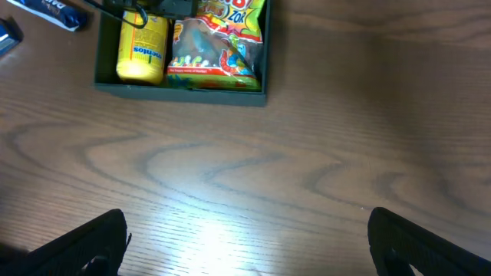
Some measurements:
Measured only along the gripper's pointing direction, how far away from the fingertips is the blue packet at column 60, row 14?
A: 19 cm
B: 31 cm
B
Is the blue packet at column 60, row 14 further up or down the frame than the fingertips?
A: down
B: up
B
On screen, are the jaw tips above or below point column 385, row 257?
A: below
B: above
B
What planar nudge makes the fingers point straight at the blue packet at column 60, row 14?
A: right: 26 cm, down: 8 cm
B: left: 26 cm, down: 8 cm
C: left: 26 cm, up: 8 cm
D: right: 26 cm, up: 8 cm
C
